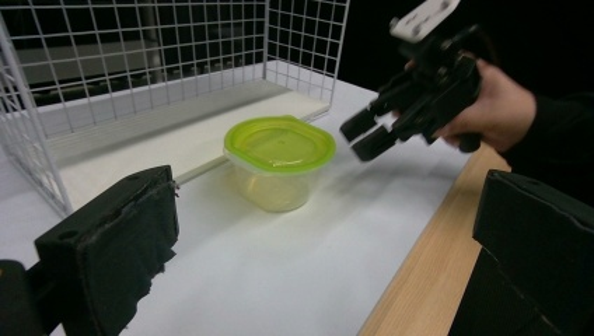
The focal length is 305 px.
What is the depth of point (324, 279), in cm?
24.4
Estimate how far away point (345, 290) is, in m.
0.238
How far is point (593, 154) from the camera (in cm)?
29.2
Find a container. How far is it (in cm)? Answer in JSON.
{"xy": [280, 164], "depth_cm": 26.5}
